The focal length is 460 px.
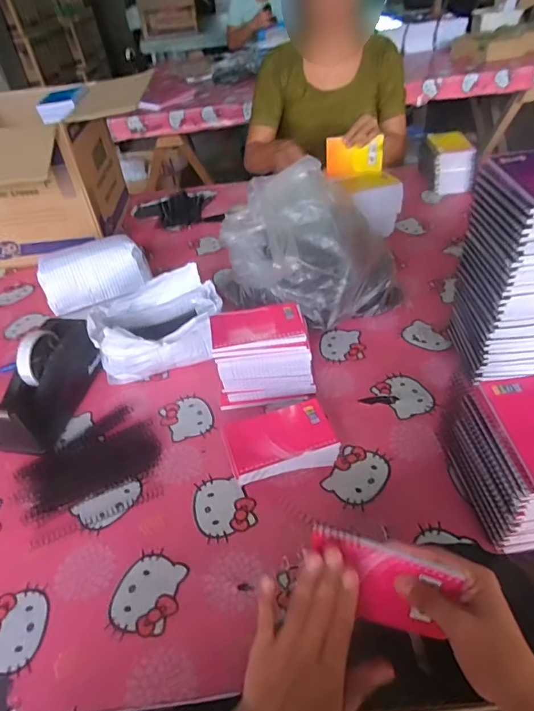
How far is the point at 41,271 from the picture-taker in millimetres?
866

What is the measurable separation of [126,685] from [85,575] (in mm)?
129

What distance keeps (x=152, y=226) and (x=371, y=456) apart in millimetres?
858

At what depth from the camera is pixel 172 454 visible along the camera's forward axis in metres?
0.636

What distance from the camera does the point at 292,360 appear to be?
641mm

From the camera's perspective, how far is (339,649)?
383 millimetres

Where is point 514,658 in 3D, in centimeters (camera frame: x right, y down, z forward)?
(19.7, 24.2, 36.2)

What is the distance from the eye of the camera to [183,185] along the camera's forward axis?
2579 millimetres

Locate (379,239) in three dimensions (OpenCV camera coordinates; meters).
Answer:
(0.198, -0.205, 0.804)

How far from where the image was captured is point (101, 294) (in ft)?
2.942

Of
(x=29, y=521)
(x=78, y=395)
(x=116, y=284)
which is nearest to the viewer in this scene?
(x=29, y=521)

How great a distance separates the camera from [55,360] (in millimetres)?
697

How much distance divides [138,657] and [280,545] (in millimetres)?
181

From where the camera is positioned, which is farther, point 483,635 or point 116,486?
point 116,486

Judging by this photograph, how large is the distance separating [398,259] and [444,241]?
0.138 meters

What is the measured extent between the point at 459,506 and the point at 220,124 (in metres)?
2.054

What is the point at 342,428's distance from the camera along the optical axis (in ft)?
2.118

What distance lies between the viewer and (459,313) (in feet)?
2.361

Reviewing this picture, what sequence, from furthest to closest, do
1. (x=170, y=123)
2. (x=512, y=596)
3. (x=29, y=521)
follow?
(x=170, y=123) > (x=29, y=521) > (x=512, y=596)

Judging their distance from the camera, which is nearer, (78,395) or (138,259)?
(78,395)

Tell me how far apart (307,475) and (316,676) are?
0.240 meters

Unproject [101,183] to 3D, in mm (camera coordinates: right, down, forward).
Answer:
(-390, -405, 1072)

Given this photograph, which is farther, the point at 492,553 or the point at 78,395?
the point at 78,395
